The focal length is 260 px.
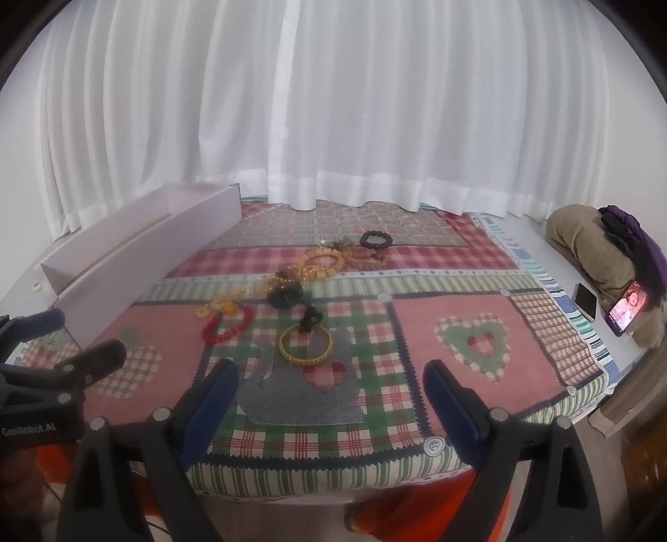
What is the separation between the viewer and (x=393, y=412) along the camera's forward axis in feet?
0.78

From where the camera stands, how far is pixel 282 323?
34.1 centimetres

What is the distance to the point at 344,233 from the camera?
1.816 feet

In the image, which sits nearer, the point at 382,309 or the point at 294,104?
the point at 382,309

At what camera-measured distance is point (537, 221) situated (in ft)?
2.60

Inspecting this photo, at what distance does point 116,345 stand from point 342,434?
20.6 cm

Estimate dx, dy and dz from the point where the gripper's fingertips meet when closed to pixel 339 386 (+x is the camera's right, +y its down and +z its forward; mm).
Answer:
(9, 71, 136)

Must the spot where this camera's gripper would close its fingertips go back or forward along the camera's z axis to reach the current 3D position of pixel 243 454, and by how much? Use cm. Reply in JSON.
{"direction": "forward", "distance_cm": 6.1}

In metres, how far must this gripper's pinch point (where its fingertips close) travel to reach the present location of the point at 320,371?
0.16

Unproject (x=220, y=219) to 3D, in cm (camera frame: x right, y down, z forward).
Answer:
(-24.7, -15.5, 52.9)

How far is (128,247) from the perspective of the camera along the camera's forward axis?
0.32 meters

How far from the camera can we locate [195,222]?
459 millimetres

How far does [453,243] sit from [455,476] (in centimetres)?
49.5

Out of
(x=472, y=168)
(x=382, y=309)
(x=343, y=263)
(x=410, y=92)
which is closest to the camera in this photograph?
(x=382, y=309)

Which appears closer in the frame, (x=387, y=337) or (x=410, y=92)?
(x=387, y=337)

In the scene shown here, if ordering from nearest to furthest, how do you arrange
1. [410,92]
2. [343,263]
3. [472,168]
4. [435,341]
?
1. [435,341]
2. [343,263]
3. [410,92]
4. [472,168]

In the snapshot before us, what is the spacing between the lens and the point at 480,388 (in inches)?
9.97

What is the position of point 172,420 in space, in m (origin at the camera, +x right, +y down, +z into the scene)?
(-0.049, 0.041, 0.062)

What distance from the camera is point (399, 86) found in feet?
1.69

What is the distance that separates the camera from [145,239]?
353 mm

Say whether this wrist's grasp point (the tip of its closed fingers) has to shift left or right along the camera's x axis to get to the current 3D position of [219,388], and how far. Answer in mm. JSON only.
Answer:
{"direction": "left", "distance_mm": 43}

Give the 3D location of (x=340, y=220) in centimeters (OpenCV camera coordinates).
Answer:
(2.6, -16.2, 60.5)

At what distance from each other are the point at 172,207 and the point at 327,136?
0.51 m

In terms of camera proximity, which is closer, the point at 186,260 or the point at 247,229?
the point at 186,260

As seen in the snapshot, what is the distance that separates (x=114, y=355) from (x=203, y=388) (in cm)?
8.1

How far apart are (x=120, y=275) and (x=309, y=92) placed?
55.2 cm

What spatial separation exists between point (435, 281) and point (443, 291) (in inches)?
1.15
